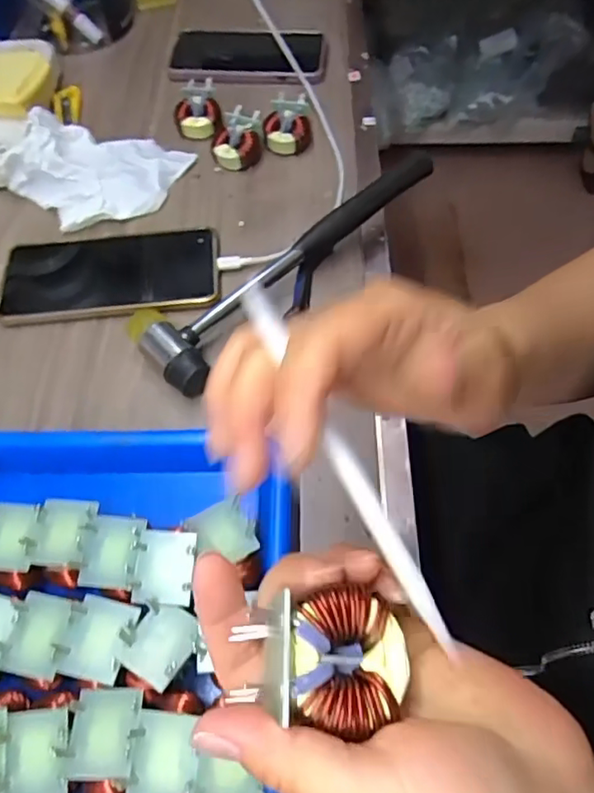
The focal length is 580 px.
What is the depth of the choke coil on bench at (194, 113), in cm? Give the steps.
Opposite edges: (207, 77), (207, 140)
True span across the line of sight ≈ 5.8 cm
Span in the image = 140 - 77 = 63 px
Depth = focal length * true span / span in the image = 580 * 5.8 / 63 = 53.4 cm
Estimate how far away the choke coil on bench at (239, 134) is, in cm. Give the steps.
Opposite edges: (237, 105), (237, 171)
True span across the line of sight ≈ 5.9 cm
Span in the image = 171 - 105 = 66 px
Depth = focal length * true span / span in the image = 580 * 5.9 / 66 = 51.8 cm
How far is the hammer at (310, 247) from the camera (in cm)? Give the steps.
Opposite edges: (172, 387), (417, 153)
True span across the line of sight ≈ 25.3 cm
Span in the image = sqrt((417 - 172)^2 + (387 - 153)^2) = 339 px
Depth = focal length * true span / span in the image = 580 * 25.3 / 339 = 43.3 cm
